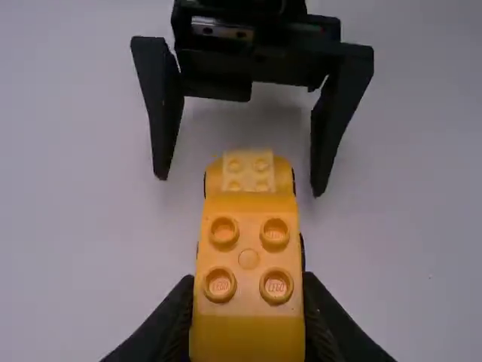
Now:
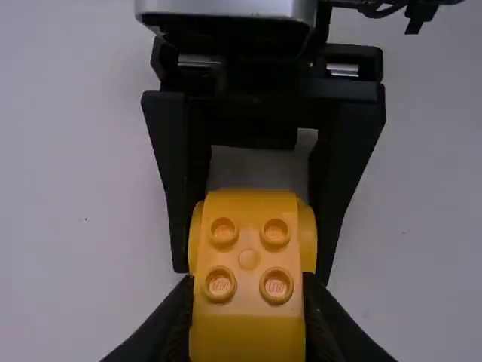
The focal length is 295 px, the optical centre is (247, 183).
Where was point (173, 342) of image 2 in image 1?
on the gripper
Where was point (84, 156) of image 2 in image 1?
[133, 139]
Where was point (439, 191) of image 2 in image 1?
[401, 153]
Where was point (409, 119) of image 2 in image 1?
[382, 99]
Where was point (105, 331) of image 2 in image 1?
[163, 253]
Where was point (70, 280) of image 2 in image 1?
[135, 223]
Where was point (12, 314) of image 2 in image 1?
[101, 245]
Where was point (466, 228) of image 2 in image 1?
[419, 178]
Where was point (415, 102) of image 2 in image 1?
[388, 86]
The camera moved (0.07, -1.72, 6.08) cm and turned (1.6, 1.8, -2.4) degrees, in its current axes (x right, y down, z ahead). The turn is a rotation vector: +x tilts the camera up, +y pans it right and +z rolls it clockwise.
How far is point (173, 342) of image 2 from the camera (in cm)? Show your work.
Same point in image 1: it moves with the camera, so can't triangulate
Depth by eye ≈ 6.5 cm
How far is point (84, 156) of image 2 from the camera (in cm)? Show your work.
Same point in image 1: (133, 139)
Lens distortion: small
Corrected for the turn = (133, 139) rotated by (-1.6, -1.8, 2.4) degrees = (124, 142)
Parallax in x = 124 - 84 = 40 px
Pixels from centre = 124 - 247 = -123 px
Depth = (focal length × move right - pixels from centre × move ahead) / parallax = (295 × 0.07 - (-123) × 6.08) / 40 = (20.65 - (-747.84)) / 40 = 768.49 / 40 = 19.2 cm
